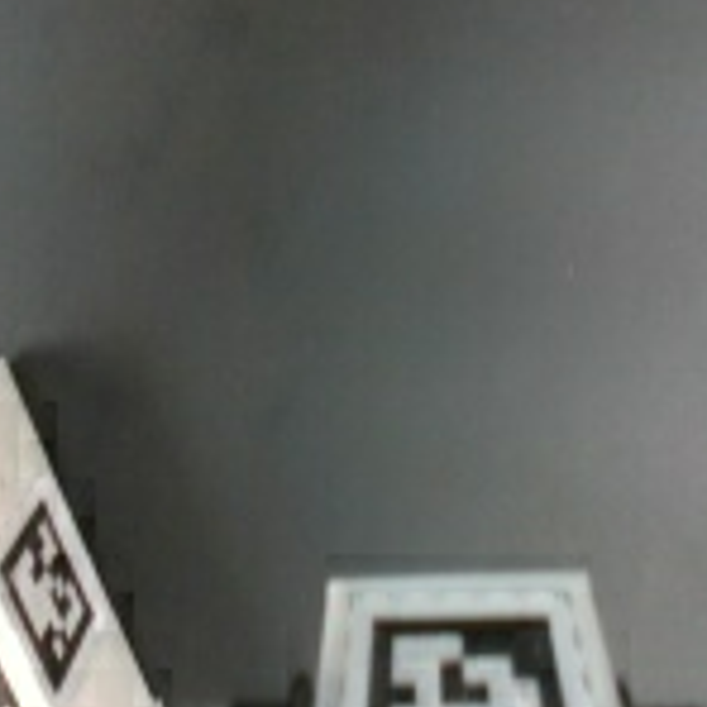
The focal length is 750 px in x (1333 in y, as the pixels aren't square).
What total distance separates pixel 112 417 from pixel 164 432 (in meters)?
0.01

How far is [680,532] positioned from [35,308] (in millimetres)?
161

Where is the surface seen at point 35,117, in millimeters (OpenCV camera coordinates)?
(-71, -30, 176)

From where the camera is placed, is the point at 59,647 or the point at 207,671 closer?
the point at 59,647

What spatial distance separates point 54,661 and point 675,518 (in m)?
0.15

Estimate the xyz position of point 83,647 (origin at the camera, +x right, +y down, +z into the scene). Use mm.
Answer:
(-62, 38, 179)

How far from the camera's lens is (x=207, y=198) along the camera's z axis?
0.584ft

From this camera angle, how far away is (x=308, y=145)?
0.18 meters

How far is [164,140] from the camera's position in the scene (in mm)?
176

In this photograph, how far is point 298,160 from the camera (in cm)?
17.6

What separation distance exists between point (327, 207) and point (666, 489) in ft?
0.31

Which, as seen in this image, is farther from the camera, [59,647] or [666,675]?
[666,675]

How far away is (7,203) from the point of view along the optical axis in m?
0.18

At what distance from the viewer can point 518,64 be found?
172 mm

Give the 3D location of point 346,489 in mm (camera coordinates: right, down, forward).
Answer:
(-2, 19, 188)

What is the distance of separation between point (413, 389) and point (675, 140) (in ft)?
0.23

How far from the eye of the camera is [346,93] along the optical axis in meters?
0.17

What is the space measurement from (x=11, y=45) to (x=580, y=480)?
14.5 centimetres

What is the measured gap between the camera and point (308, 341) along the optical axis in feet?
0.60

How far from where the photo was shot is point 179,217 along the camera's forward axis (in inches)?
7.04
